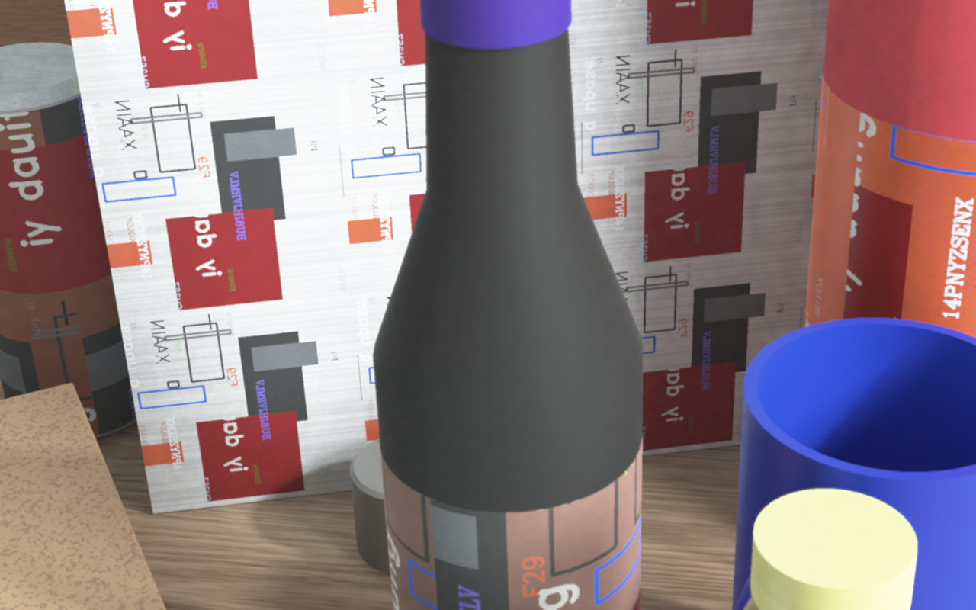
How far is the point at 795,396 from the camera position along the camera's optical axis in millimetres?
417

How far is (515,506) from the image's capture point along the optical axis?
1.138ft

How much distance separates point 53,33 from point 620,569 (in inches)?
106.41

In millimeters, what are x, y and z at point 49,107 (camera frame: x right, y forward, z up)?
(-138, 515, 62)

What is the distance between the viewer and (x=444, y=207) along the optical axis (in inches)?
13.10

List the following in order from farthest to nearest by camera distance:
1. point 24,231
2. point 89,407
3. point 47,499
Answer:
1. point 89,407
2. point 24,231
3. point 47,499

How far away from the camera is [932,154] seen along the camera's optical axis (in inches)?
16.25

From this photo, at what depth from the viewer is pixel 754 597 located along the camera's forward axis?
1.014 ft

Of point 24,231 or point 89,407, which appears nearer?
point 24,231

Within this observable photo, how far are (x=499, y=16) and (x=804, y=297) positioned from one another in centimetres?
25.6

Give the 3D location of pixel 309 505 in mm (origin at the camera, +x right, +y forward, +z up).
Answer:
(-59, 543, -67)

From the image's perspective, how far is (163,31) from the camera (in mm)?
461

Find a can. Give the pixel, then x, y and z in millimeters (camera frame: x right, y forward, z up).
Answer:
(55, 244), at (-142, 536, 20)

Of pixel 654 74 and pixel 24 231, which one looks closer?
pixel 654 74

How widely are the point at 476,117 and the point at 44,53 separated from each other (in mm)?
270

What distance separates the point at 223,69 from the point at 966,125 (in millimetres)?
206

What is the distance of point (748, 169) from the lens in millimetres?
511

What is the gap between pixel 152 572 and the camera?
51.6 centimetres
